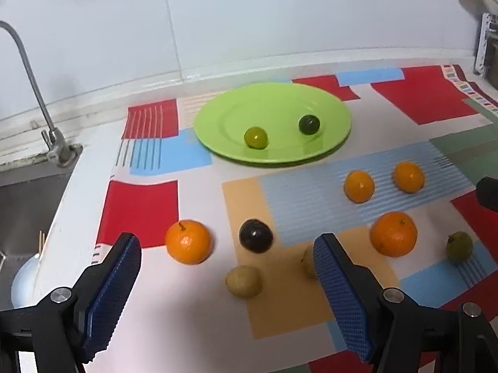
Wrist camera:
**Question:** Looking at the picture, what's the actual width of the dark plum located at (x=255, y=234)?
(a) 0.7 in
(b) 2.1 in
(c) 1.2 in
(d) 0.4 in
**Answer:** c

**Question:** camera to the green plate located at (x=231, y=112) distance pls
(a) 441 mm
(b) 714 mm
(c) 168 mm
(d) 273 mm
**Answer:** a

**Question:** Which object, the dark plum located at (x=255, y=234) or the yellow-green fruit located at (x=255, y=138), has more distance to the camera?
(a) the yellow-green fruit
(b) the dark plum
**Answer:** a

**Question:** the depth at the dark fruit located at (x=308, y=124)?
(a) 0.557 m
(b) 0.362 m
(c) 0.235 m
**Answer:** b

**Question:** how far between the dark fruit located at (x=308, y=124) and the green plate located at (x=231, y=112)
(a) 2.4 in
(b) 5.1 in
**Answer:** b

